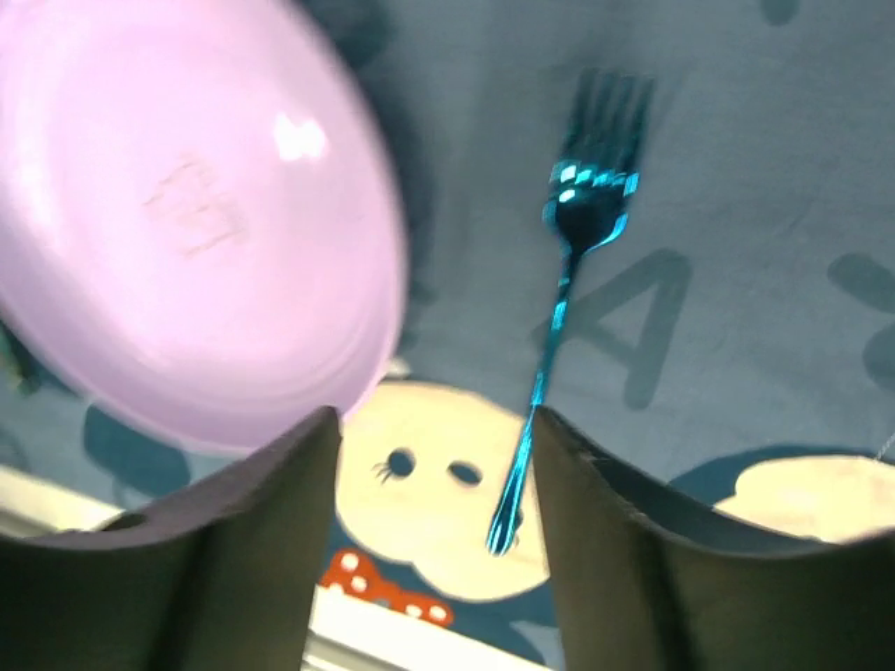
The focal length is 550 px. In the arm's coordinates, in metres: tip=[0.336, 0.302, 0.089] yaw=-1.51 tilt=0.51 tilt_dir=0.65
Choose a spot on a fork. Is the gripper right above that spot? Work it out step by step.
Fork: pixel (595, 175)
Going straight down, the gripper lands at: (487, 321)
Error right in the picture ≈ 0.032 m
Error up in the picture ≈ 0.056 m
Picture right, in the arm's axes = (cos(yaw), sin(yaw)) = (cos(-1.51), sin(-1.51)) = (0.061, -0.998)
Picture up, in the arm's axes = (-sin(yaw), cos(yaw)) = (0.998, 0.061)
Move = error right · picture right + error up · picture up = 0.032 · (0.061, -0.998) + 0.056 · (0.998, 0.061) = (0.058, -0.029) m
New position = tip + move = (0.336, 0.302) + (0.058, -0.029) = (0.394, 0.273) m
Length of the move = √(0.058² + (-0.029)²) = 0.065 m
Lined up (within 0.02 m)? 0.065 ≥ 0.02, so no
